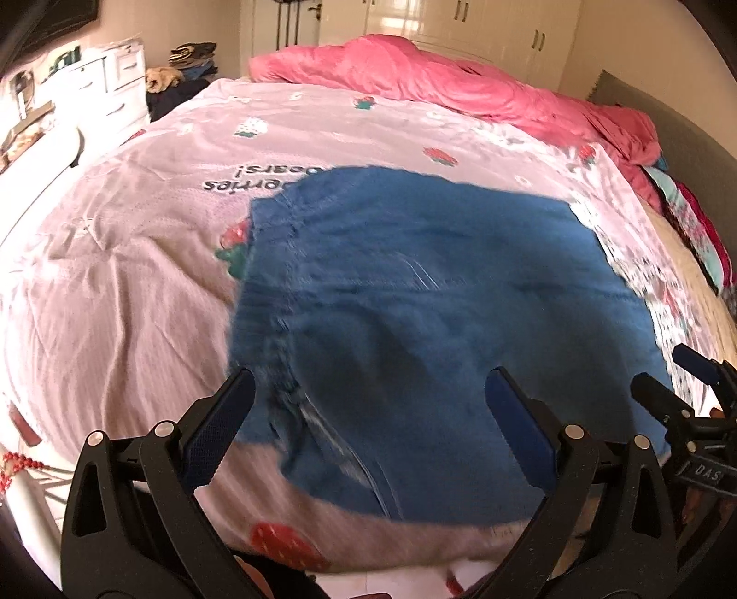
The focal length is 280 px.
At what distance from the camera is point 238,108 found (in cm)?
44.6

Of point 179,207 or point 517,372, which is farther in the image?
point 179,207

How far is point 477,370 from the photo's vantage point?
0.542ft

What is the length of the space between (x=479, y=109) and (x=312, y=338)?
0.83m

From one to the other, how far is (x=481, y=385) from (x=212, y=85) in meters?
0.87

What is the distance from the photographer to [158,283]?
178 mm

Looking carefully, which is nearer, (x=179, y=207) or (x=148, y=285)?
(x=148, y=285)

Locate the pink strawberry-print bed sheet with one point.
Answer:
(115, 277)

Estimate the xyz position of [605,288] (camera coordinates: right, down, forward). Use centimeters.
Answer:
(28.2, -0.6, 25.0)

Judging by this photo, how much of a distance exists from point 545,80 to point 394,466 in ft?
10.81

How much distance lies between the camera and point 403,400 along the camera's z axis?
0.14m

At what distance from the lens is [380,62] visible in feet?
1.91

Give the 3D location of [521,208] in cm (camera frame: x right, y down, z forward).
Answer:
(20.1, -11.2, 32.0)

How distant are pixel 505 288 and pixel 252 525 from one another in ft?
0.81

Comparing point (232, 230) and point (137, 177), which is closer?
point (232, 230)

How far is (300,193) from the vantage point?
0.24 metres

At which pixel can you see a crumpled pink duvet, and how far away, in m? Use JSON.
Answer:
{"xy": [438, 79], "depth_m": 0.623}

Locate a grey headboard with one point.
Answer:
[682,138]

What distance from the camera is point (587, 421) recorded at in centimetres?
14.9

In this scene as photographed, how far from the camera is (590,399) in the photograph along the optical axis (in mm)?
159
